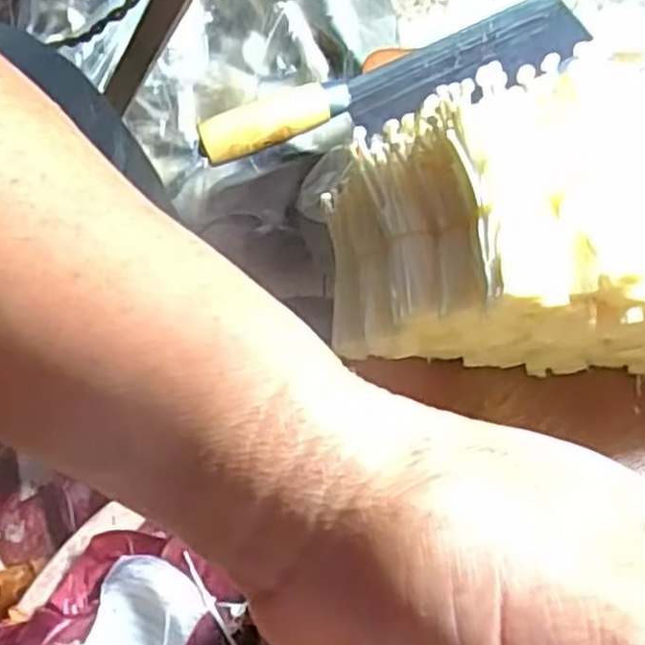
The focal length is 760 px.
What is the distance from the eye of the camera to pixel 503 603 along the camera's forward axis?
12.9cm

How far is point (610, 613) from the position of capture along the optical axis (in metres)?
0.127

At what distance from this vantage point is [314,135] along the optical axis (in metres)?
0.620

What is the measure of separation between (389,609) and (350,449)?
0.095ft

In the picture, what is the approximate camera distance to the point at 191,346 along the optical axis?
0.513 feet

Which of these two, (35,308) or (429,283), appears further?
(429,283)

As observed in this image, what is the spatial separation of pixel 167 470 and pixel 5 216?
0.065 m

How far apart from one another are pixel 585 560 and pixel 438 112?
0.839 feet

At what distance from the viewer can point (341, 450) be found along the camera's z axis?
0.485 feet

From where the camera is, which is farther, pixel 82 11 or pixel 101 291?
pixel 82 11

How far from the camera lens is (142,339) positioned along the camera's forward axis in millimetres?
157

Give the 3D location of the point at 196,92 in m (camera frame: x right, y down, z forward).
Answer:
(-0.109, -0.199, 0.646)

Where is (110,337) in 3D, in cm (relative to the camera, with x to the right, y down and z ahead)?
(-4.4, 0.3, 15.8)

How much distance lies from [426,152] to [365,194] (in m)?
0.048

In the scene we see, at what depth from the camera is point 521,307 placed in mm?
311

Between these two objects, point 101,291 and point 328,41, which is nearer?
point 101,291

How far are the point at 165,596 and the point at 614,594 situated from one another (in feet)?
1.210

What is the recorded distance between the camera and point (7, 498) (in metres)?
0.661

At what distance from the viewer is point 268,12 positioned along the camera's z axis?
0.607m

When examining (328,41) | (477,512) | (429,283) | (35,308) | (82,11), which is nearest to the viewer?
(477,512)

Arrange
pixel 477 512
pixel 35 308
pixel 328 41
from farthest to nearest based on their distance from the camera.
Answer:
1. pixel 328 41
2. pixel 35 308
3. pixel 477 512

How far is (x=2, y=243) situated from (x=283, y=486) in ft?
0.259

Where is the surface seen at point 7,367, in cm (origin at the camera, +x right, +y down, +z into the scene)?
(-7.0, 1.0, 16.7)
